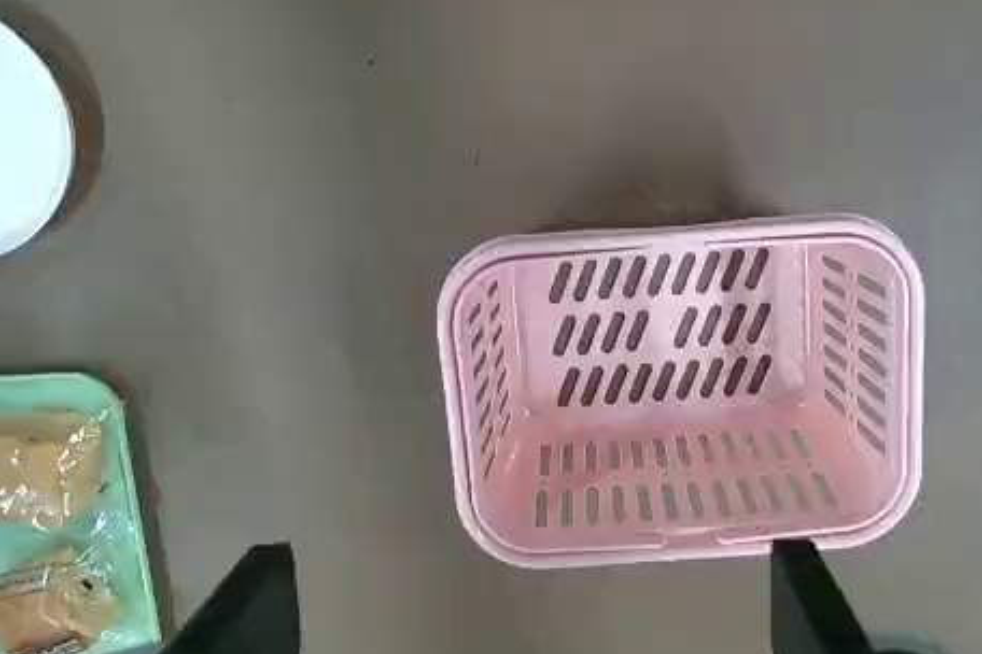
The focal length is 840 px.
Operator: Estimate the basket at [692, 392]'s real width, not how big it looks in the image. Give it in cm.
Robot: 27.0 centimeters
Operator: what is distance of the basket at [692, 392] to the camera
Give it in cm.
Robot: 62.7 centimeters
